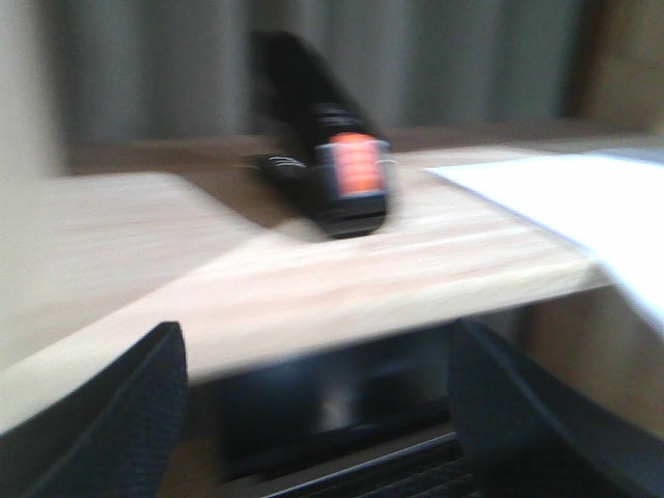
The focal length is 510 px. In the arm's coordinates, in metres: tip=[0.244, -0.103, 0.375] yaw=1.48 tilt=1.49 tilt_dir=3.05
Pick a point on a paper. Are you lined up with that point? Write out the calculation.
Paper: pixel (581, 208)
Spot straight below the gripper: (313, 477)
Offset right in the image ≈ 0.172 m
Offset up in the image ≈ 0.201 m
Image right, in the arm's axes = (cos(yaw), sin(yaw)) = (cos(1.48), sin(1.48)) = (0.091, 0.996)
Image up, in the arm's axes = (-sin(yaw), cos(yaw)) = (-0.996, 0.091)
Move = offset right × image right + offset up × image up = 0.172 × (0.091, 0.996) + 0.201 × (-0.996, 0.091) = (-0.185, 0.190) m
New position = tip + move = (0.244, -0.103) + (-0.185, 0.190) = (0.059, 0.087) m
Distance to move = √((-0.185)² + 0.190²) = 0.265 m
Lined up (within 0.02 m)? 0.265 ≥ 0.02, so no
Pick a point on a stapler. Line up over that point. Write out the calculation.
Stapler: pixel (332, 165)
Spot straight below the gripper: (313, 477)
Offset right in the image ≈ 0.008 m
Offset up in the image ≈ 0.138 m
Image right, in the arm's axes = (cos(yaw), sin(yaw)) = (cos(1.48), sin(1.48)) = (0.091, 0.996)
Image up, in the arm's axes = (-sin(yaw), cos(yaw)) = (-0.996, 0.091)
Move = offset right × image right + offset up × image up = 0.008 × (0.091, 0.996) + 0.138 × (-0.996, 0.091) = (-0.137, 0.021) m
New position = tip + move = (0.244, -0.103) + (-0.137, 0.021) = (0.107, -0.082) m
Distance to move = √((-0.137)² + 0.021²) = 0.139 m
Lined up before moving (within 0.02 m)? 0.139 ≥ 0.02, so no
